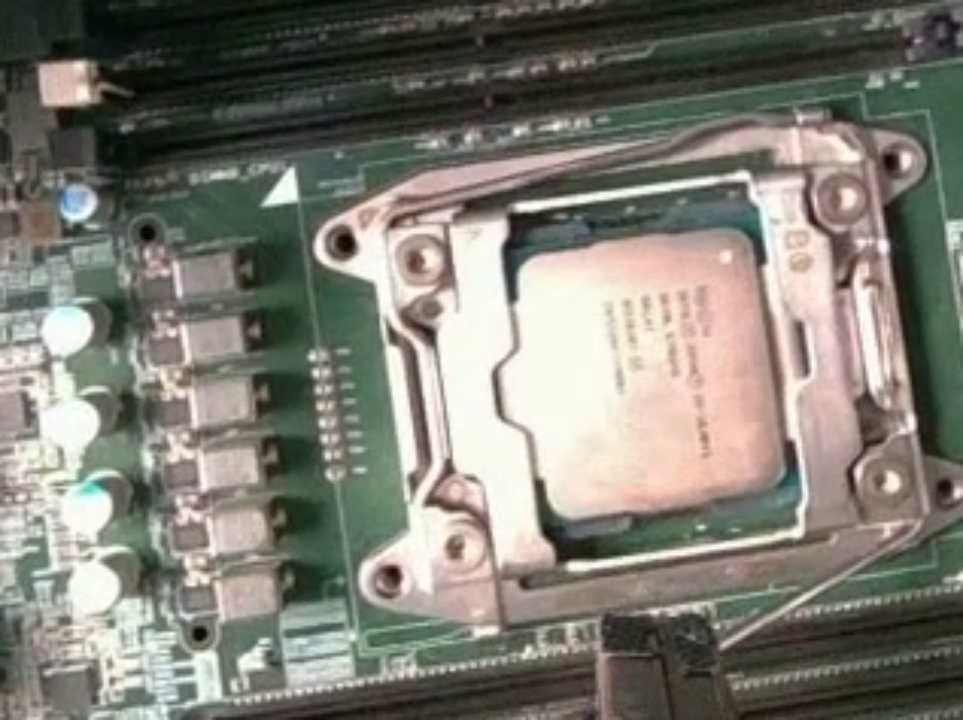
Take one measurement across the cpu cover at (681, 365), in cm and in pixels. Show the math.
True size: about 8.3 cm
Edges: (393, 410), (901, 332)
Apparent size = sqrt((901 - 393)^2 + (410 - 332)^2) = 514 px
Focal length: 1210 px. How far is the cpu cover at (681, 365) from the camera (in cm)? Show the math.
Depth = focal length * true size / apparent size = 1210 * 8.3 / 514 = 19.5 cm
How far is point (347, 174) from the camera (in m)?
0.201
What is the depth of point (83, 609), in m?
0.189
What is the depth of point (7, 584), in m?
0.196
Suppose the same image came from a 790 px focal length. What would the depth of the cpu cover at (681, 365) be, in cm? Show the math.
Depth = focal length * true size / apparent size = 790 * 8.3 / 514 = 12.8 cm
